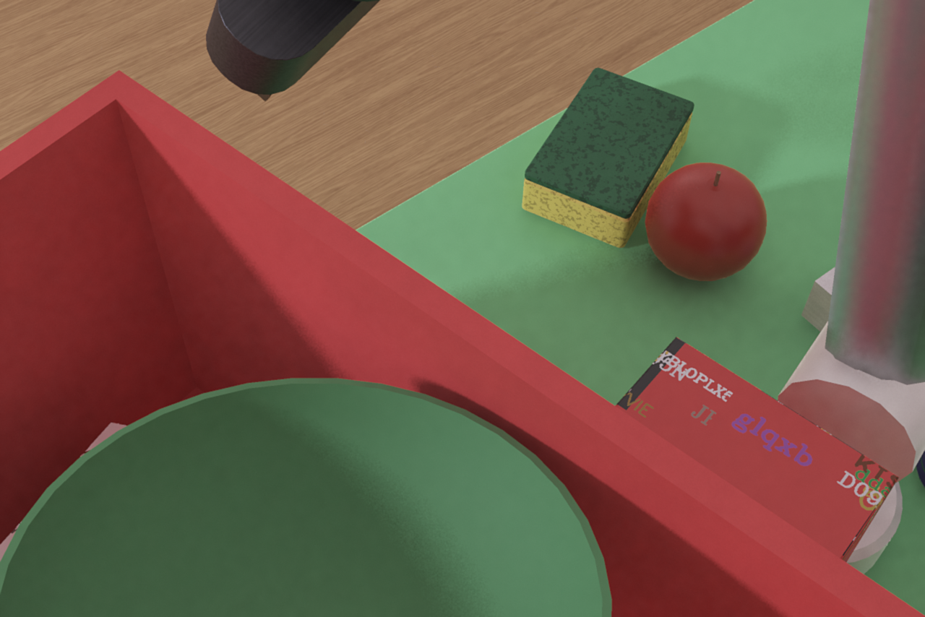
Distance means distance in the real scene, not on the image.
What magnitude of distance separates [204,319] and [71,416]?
79 millimetres

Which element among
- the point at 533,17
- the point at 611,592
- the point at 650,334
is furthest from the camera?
the point at 533,17

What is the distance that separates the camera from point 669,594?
0.464 m

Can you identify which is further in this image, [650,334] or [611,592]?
[650,334]

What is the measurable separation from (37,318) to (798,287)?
16.93 inches

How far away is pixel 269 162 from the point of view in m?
1.627

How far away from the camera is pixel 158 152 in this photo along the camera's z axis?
20.38 inches

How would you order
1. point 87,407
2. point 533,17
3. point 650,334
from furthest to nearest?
point 533,17 > point 650,334 > point 87,407

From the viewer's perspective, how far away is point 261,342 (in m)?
0.578

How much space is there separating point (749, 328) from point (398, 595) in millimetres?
341

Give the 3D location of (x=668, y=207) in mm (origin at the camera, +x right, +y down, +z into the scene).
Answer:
(116, -57, 704)

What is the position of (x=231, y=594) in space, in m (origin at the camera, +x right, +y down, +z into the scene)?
(-0.083, 0.103, 0.448)

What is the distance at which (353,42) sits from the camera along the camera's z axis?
1766mm

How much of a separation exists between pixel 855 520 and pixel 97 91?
341 millimetres

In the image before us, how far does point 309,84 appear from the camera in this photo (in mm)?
1714

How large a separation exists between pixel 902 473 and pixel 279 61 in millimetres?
309

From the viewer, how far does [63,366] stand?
581mm

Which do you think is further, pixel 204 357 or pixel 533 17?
pixel 533 17

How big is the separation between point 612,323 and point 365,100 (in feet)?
3.420

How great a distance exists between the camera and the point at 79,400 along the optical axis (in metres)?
0.606

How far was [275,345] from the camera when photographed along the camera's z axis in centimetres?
56.9

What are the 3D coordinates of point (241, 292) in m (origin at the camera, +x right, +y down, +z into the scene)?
(-0.098, -0.007, 0.556)

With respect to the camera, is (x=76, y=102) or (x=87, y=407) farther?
(x=87, y=407)
